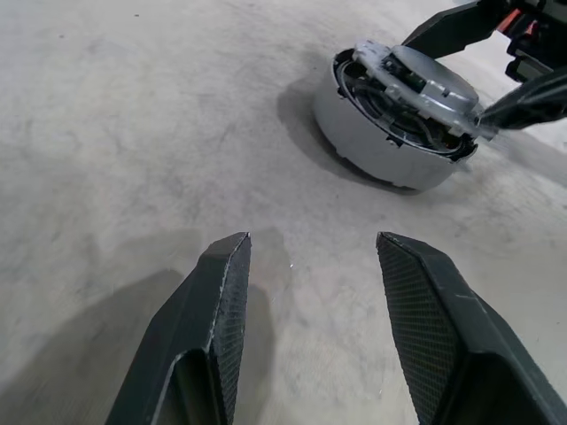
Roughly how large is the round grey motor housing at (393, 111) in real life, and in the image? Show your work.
Actual size ≈ 8.8 cm
Opposite edges: (327, 70), (467, 158)
Apparent size = √((467 − 327)² + (158 − 70)²) = 165 px
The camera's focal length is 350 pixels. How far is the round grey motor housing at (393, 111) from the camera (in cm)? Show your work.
Depth = focal length × actual size / apparent size = 350 × 8.8 / 165 = 18.7 cm
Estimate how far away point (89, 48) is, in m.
0.167
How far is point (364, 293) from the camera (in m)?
0.138
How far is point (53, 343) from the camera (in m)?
0.092
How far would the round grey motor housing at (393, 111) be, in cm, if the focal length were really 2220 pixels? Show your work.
Depth = focal length × actual size / apparent size = 2220 × 8.8 / 165 = 118.4 cm
